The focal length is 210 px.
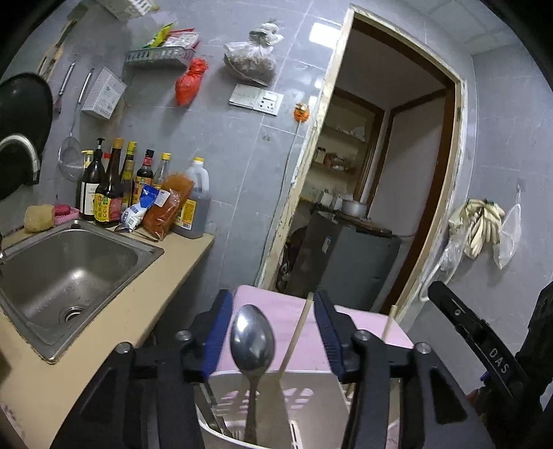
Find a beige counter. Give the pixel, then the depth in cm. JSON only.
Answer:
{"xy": [138, 304], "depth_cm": 29.9}

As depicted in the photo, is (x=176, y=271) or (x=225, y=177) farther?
(x=225, y=177)

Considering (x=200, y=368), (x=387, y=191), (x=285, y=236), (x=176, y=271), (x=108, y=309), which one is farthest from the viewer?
(x=387, y=191)

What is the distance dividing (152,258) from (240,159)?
422mm

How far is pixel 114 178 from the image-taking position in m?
0.477

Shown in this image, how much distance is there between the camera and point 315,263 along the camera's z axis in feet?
4.471

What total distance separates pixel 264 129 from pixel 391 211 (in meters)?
1.253

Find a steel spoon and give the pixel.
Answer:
(252, 345)

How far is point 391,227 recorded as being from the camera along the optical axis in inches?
55.53

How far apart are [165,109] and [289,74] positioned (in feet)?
1.523

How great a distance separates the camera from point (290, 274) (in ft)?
5.841

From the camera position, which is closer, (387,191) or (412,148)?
(412,148)

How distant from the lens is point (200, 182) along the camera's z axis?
2.012 ft

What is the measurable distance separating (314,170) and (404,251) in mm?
1200

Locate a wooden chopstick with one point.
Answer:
(296, 337)

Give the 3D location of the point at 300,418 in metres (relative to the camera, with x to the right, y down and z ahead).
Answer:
(0.030, 0.200, 0.175)

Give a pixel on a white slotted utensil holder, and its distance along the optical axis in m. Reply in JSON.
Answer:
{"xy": [311, 397], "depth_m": 0.165}

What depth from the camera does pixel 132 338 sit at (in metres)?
0.231

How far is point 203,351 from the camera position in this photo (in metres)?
0.071

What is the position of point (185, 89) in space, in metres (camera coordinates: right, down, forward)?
(-0.282, -0.487, 0.516)

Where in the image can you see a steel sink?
(66, 273)

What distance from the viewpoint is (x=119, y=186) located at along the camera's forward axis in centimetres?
49.8

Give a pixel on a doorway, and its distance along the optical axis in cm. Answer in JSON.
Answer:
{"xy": [380, 173], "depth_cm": 172.0}
